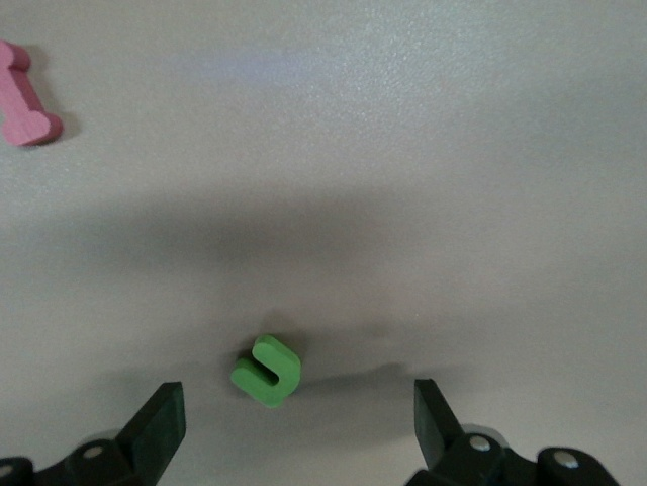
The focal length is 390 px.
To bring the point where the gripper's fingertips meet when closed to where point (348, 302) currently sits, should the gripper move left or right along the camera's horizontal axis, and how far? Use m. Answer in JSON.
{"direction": "right", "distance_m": 0.020}

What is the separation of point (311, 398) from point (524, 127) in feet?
0.446

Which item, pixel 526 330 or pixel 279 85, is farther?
pixel 526 330

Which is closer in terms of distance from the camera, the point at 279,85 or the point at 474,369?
the point at 279,85

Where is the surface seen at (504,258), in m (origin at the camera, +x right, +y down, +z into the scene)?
(0.070, 0.005, 0.152)

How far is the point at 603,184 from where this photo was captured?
0.146m

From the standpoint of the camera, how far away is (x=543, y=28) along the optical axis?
133 mm

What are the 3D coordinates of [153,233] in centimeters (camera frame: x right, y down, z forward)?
(-6.6, -0.4, 15.0)

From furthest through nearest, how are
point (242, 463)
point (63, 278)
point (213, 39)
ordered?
1. point (242, 463)
2. point (63, 278)
3. point (213, 39)

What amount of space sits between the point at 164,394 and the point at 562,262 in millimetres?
157

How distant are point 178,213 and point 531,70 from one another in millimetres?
138

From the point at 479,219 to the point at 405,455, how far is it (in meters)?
0.110

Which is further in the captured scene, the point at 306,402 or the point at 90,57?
the point at 306,402

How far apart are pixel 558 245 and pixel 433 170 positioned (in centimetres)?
5.8

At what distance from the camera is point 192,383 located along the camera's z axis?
16.5cm

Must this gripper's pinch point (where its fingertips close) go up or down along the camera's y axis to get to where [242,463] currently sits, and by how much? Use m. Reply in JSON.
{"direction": "down", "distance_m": 0.039}

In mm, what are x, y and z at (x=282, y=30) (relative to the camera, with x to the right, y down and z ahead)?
(-15, -73, 133)

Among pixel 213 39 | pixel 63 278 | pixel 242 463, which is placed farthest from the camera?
pixel 242 463

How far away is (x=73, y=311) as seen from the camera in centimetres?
15.7

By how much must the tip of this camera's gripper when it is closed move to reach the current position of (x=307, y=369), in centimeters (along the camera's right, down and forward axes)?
(0.3, -0.8, 0.0)

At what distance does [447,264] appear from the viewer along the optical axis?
0.502ft

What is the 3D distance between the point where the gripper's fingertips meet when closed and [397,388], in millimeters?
42

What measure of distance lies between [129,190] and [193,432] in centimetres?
10.7

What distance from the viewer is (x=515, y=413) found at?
16.9cm

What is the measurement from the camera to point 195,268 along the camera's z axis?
153 mm

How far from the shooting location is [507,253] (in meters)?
0.152

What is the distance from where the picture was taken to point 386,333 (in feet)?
0.525
